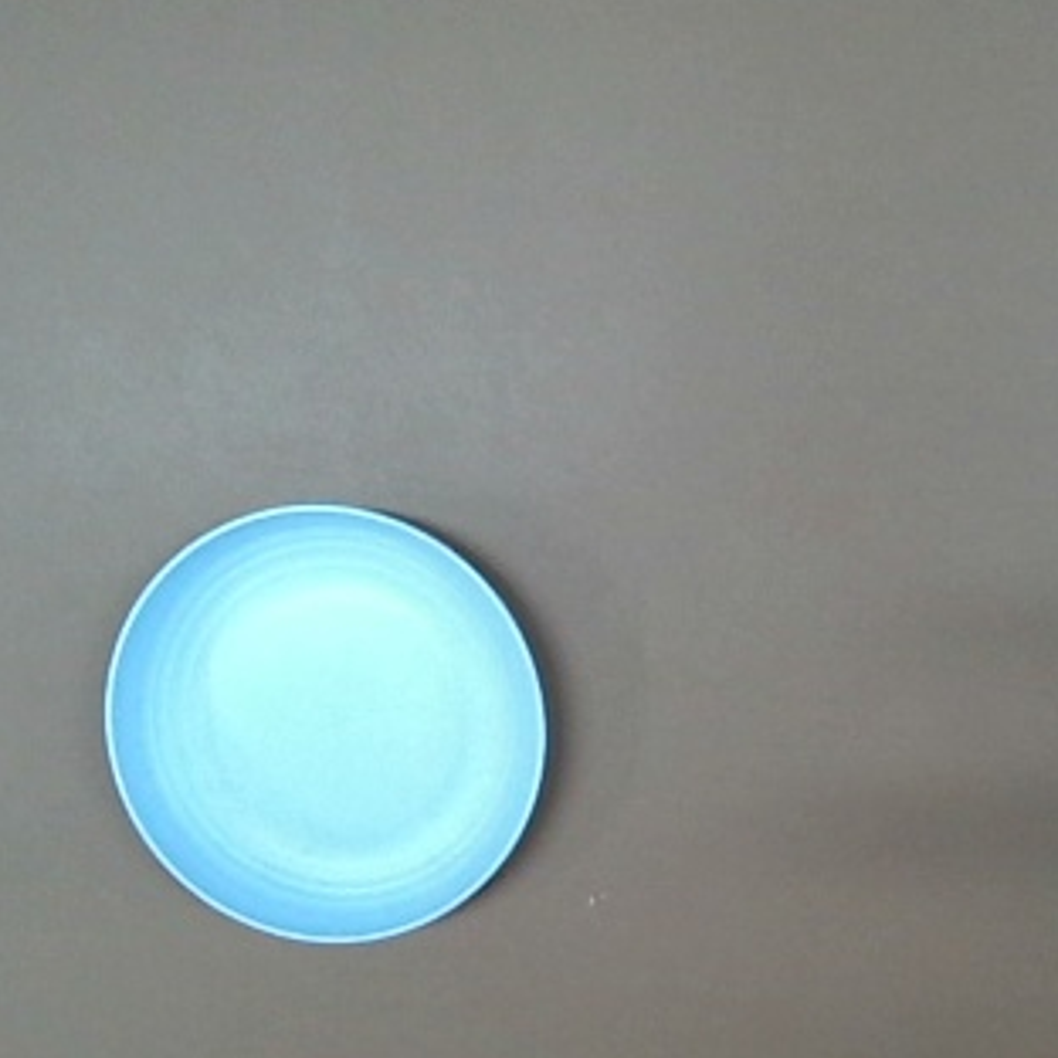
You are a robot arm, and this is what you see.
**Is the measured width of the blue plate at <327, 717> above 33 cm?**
no

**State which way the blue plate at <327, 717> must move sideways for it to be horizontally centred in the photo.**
right

